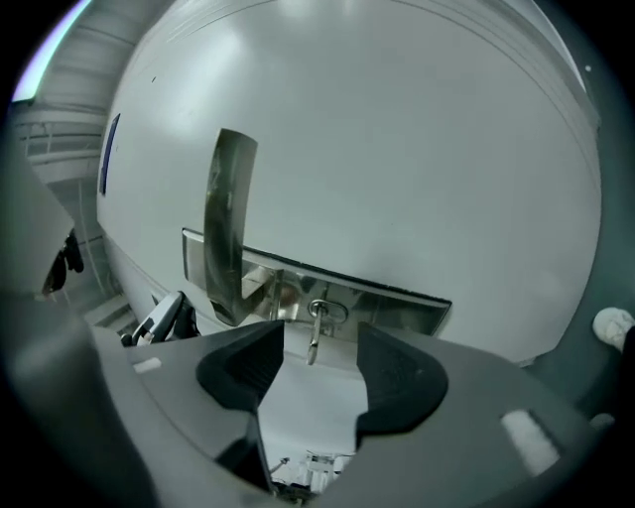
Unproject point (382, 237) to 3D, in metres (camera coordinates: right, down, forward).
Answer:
(0.048, -0.010, 0.114)

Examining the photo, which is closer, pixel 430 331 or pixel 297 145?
pixel 297 145

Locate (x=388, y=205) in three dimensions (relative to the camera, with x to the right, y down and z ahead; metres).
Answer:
(0.050, -0.034, 0.106)

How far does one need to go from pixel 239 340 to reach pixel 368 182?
126 millimetres

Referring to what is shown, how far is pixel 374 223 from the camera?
11.2cm

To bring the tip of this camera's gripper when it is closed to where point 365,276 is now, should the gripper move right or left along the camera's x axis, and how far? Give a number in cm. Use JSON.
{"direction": "right", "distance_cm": 4.4}

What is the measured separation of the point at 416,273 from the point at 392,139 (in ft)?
0.36

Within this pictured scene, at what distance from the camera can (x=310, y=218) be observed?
0.389 feet

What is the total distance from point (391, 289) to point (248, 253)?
13.5 cm

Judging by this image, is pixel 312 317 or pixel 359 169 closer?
pixel 359 169

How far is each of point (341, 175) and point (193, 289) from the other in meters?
0.23

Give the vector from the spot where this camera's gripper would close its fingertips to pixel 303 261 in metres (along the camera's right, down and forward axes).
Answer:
(-0.010, -0.043, 0.023)

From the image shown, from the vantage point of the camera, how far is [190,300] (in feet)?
0.56

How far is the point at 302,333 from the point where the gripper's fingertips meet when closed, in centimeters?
6.4

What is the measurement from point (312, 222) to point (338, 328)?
0.11 m

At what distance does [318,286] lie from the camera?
0.13 meters

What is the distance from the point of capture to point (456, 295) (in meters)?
0.12

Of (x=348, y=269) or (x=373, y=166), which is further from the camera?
(x=348, y=269)

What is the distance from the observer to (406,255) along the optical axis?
11.5 centimetres

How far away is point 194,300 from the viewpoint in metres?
0.17

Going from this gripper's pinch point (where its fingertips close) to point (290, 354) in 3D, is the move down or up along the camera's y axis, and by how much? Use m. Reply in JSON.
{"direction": "down", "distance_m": 0.082}

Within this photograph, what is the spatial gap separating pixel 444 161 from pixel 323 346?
0.22 meters

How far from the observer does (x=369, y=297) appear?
0.407 ft

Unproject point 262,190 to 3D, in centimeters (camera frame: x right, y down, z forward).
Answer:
(-5.1, -5.2, 11.7)

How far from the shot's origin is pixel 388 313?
0.13 meters
